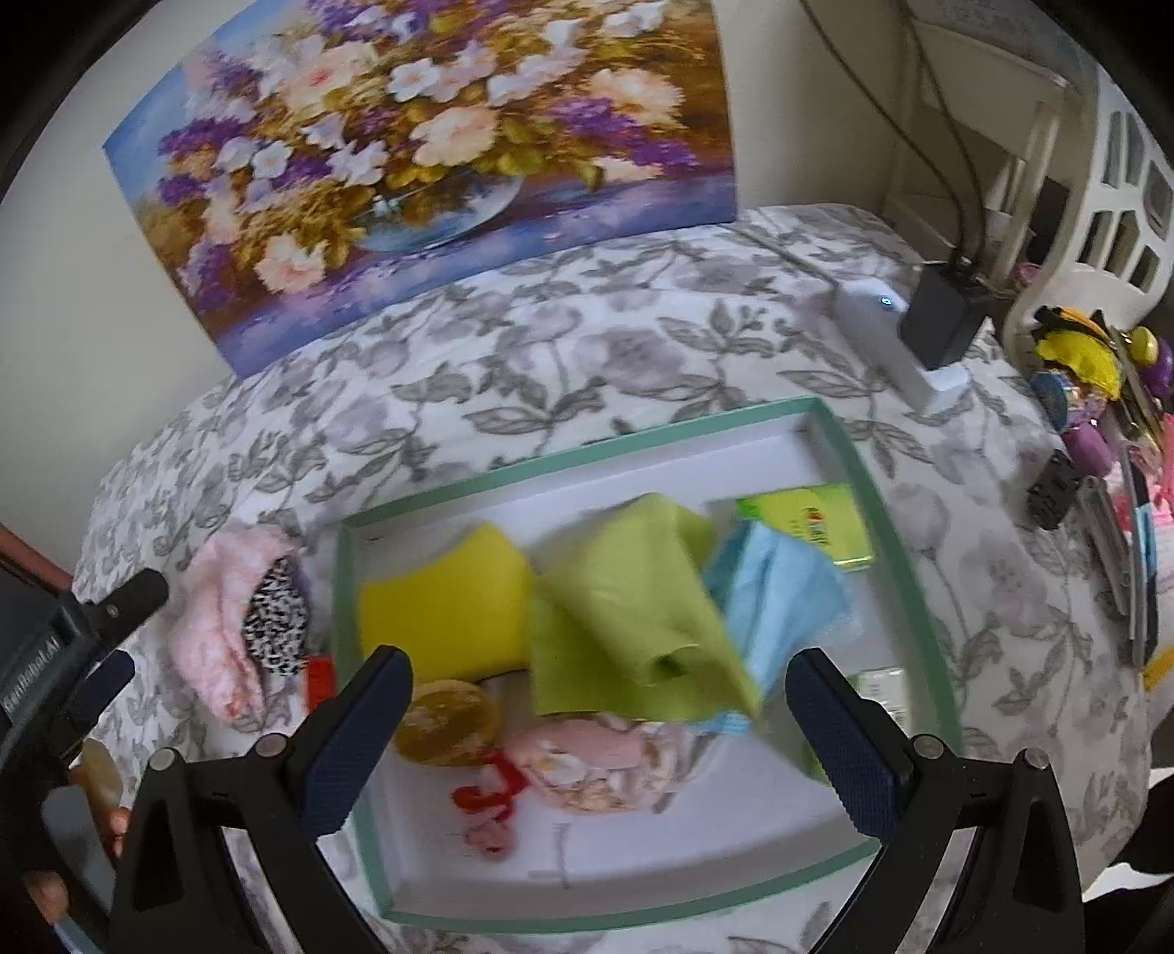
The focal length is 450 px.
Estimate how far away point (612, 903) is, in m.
0.156
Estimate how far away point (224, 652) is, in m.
0.191
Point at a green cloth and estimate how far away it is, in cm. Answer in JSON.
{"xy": [625, 627], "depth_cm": 13.5}
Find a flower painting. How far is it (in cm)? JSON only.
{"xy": [315, 220], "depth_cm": 29.2}
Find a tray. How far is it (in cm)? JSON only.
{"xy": [752, 829], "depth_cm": 16.3}
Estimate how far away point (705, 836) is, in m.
0.166
